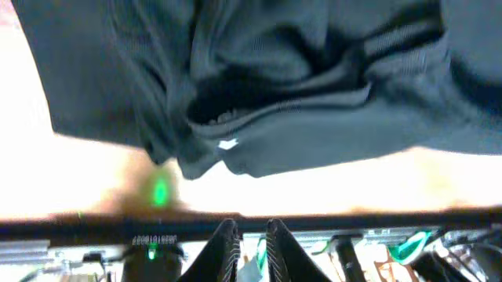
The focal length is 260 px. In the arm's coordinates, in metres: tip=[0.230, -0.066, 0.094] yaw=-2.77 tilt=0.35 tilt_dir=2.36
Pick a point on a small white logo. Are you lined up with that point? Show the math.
Small white logo: at (225, 144)
Where the gripper would land: (235, 124)
Gap right in the image ≈ -0.006 m
Gap up in the image ≈ -0.016 m
Image right, in the arm's axes = (cos(yaw), sin(yaw)) = (cos(-2.77), sin(-2.77)) = (-0.932, -0.363)
Image up, in the arm's axes = (-sin(yaw), cos(yaw)) = (0.363, -0.932)
Move = gap right * image right + gap up * image up = -0.006 * (-0.932, -0.363) + (-0.016) * (0.363, -0.932) = (0.000, 0.017) m
Goal = tip + move = (0.230, -0.066) + (0.000, 0.017) = (0.230, -0.049) m
Distance to move = sqrt(0.000^2 + 0.017^2) = 0.017 m
Lined up (within 0.02 m)? 0.017 < 0.02, so yes
